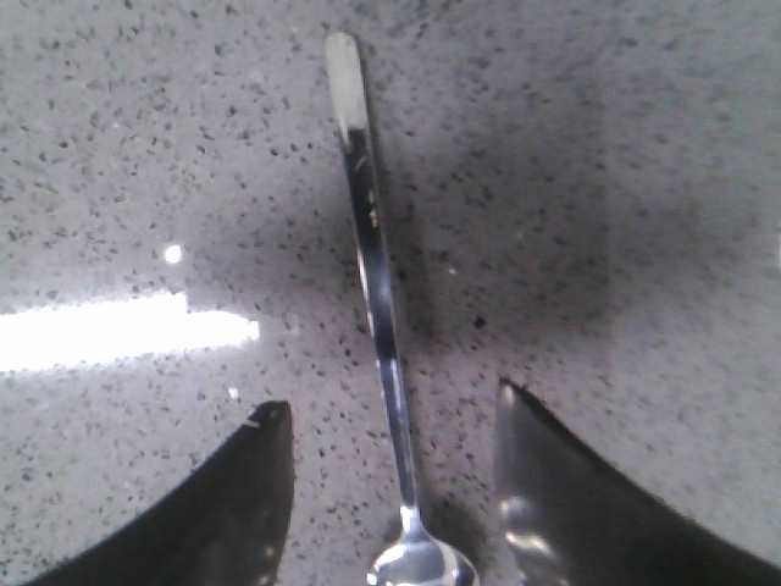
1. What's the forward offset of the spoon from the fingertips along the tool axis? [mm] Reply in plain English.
In the gripper's forward direction, the gap from the tips to the spoon measures 50 mm.
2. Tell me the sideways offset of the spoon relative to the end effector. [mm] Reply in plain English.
I need to move sideways to line up with the spoon, and the move is 7 mm right.
